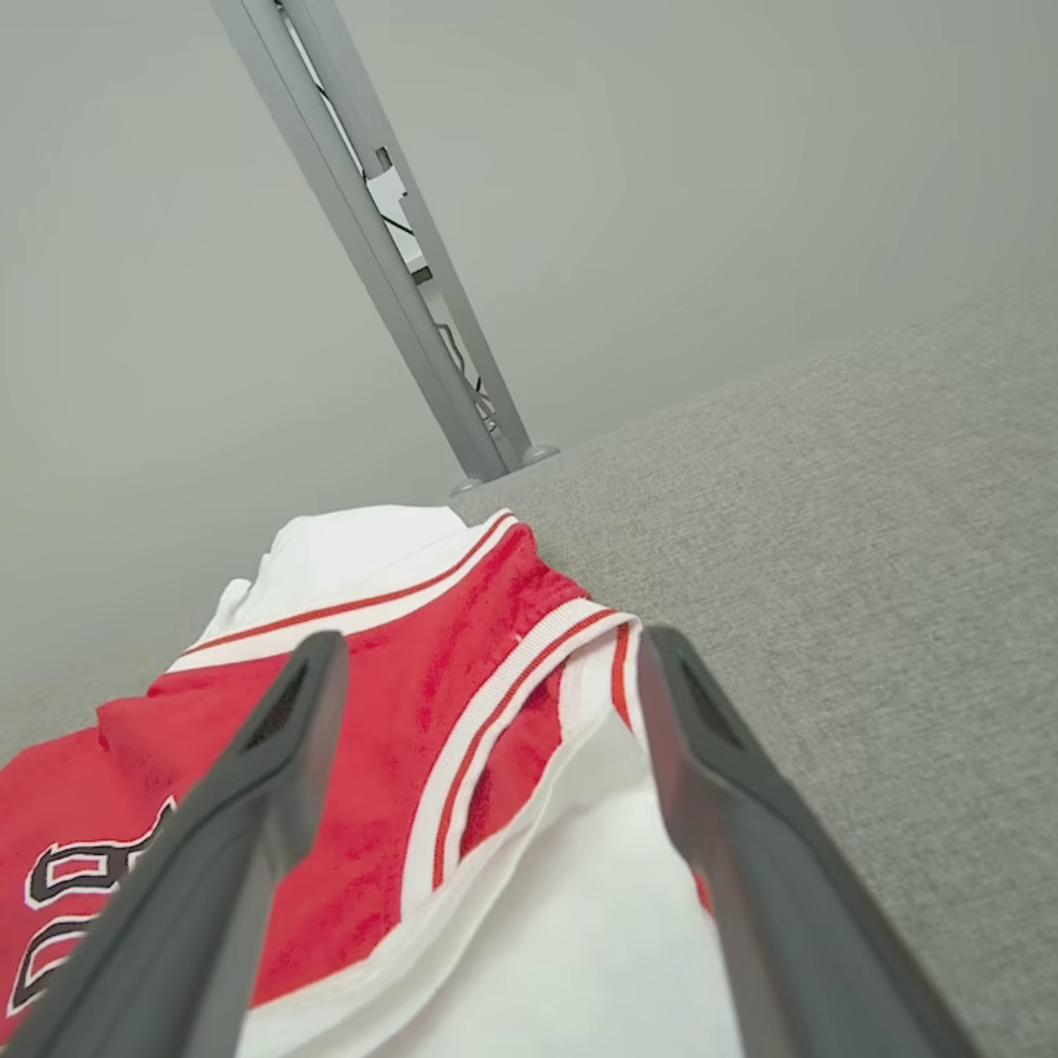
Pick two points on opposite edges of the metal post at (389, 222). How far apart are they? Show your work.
Real size ≈ 7.1 cm
Endpoints: (343, 246), (427, 204)
Apparent size = √((427 - 343)² + (246 - 204)²) = 94 px
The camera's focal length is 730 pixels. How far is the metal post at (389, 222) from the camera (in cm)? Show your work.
Distance from the camera = focal length × real size / apparent size = 730 × 7.1 / 94 = 55.1 cm
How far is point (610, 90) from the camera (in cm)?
49.9
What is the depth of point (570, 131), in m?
0.515
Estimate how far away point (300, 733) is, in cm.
8.8
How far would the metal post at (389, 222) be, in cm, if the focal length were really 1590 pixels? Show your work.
Distance from the camera = focal length × real size / apparent size = 1590 × 7.1 / 94 = 120.1 cm
